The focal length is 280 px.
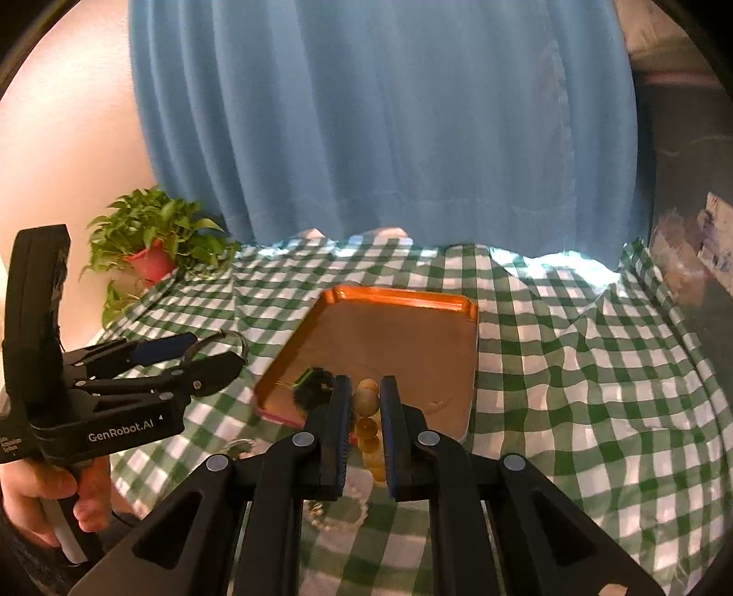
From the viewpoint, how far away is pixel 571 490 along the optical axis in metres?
0.17

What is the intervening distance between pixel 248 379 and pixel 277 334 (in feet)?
0.30

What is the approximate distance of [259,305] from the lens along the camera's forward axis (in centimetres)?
50.2

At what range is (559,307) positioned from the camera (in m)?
0.37

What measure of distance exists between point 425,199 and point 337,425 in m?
0.48

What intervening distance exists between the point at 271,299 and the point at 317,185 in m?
0.27

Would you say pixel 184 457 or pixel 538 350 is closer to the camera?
pixel 184 457

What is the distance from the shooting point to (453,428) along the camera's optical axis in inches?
10.27

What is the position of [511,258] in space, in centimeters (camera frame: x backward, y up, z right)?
(-49.4, 10.4, 28.8)

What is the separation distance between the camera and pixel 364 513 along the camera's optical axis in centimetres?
20.4

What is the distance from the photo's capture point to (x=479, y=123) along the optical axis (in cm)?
35.9

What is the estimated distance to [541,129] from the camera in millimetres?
318

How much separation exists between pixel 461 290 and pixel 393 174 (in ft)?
0.92

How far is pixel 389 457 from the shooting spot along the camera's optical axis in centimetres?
7.1

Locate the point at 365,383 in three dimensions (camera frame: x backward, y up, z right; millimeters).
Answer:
(-128, -33, 0)

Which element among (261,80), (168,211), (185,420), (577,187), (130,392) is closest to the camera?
(130,392)

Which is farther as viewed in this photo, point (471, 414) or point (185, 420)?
point (185, 420)

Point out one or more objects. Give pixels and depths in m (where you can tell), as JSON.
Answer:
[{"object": "tray", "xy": [403, 334], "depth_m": 0.390}, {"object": "beads", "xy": [367, 402], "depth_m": 0.113}, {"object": "bangle", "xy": [228, 336]}, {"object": "potted plant", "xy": [150, 261], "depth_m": 0.568}]
